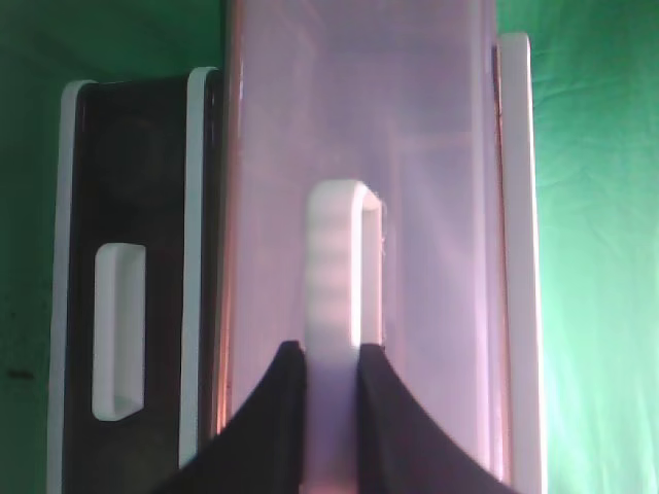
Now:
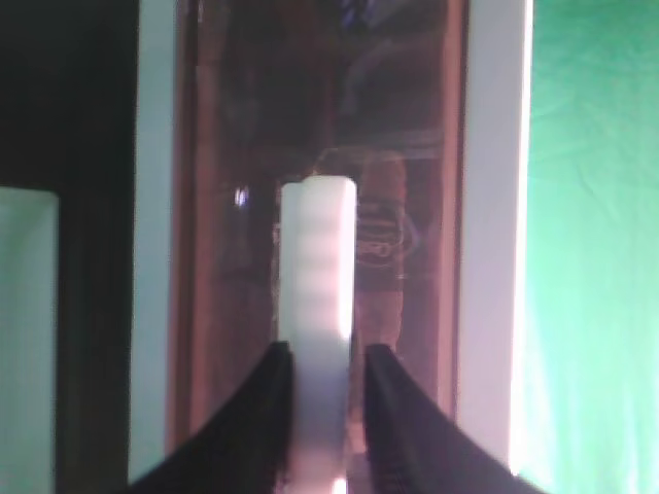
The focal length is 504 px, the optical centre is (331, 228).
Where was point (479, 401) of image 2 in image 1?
[519, 342]
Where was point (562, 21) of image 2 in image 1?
[568, 116]
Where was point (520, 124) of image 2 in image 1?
[531, 205]
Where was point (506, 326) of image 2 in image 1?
[530, 304]
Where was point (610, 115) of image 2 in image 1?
[607, 181]
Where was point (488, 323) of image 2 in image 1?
[521, 303]
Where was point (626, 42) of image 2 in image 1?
[616, 129]
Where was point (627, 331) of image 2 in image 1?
[634, 339]
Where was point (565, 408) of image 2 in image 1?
[592, 399]
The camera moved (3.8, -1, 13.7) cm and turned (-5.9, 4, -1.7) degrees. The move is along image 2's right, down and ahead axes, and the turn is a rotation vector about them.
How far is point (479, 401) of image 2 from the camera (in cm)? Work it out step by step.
Match in image 1: (519, 342)
Lens distortion: small
With the camera's turn undone = (519, 342) rotated by (5.9, -4, 1.7) degrees = (474, 291)
Parallax in y = 291 - 401 = -110 px
Pixels from centre = 291 - 228 = 63 px
Depth = (focal length · move down - pixels from centre · move ahead) / parallax = (504 · (-1) - 63 · 13.7) / (-110) = (-504 - 863.1) / (-110) = -1367.1 / (-110) = 12.4 cm
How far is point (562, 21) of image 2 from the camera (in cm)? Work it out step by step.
Match in image 1: (568, 116)
Lens distortion: small
With the camera's turn undone = (568, 116) rotated by (5.9, -4, 1.7) degrees = (536, 71)
Parallax in y = 71 - 21 = 50 px
Pixels from centre = 71 - 228 = -157 px
Depth = (focal length · move down - pixels from centre · move ahead) / parallax = (504 · (-1) - (-157) · 13.7) / 50 = (-504 - (-2150.9)) / 50 = 1646.9 / 50 = 32.9 cm
